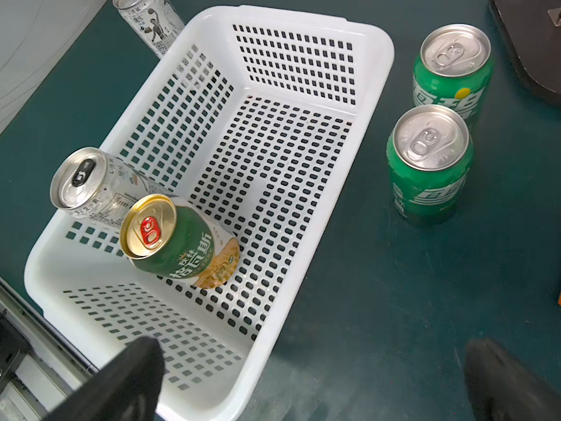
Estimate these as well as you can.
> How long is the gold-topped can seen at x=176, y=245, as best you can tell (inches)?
4.8 in
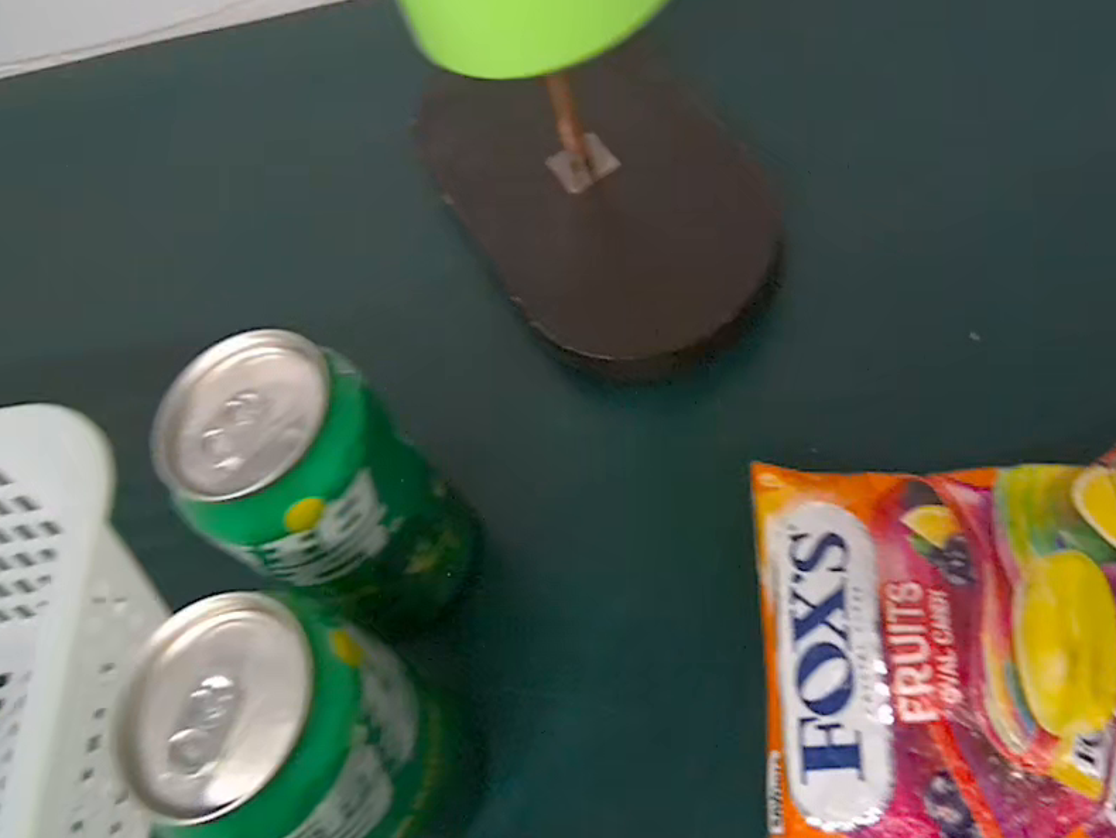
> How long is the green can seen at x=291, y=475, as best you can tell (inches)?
4.9 in
